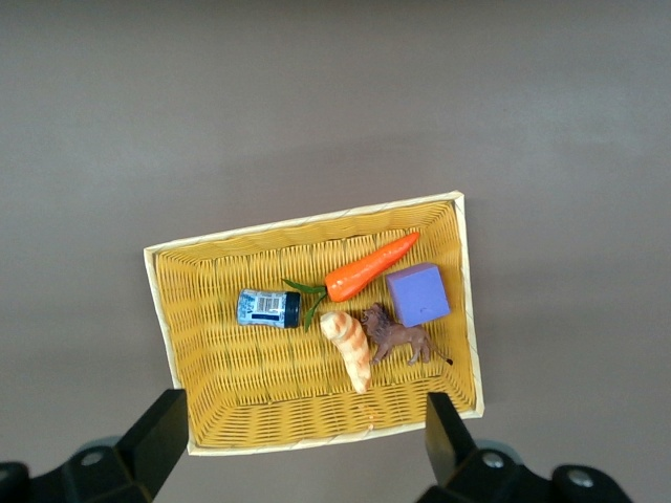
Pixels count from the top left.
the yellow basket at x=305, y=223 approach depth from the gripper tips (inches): 12.3
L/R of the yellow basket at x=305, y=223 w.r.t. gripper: left
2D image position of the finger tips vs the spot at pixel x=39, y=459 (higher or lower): higher
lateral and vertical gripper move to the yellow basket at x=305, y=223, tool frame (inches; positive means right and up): [-0.9, 2.3]
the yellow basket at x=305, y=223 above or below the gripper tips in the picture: above
